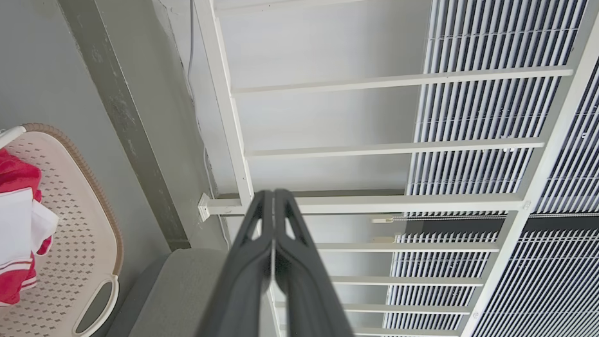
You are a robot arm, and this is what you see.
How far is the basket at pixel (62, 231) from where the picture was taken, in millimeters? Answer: The camera is 480 millimeters from the basket at pixel (62, 231).
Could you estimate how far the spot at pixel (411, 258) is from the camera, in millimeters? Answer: Estimated at 1204 millimeters.
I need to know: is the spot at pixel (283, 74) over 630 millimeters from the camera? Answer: Yep.
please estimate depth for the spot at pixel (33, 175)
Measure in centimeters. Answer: 39.3 centimeters.
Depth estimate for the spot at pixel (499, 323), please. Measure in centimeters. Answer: It's 141.3 centimeters away.
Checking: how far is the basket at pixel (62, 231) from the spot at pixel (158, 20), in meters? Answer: Just about 0.603 meters.
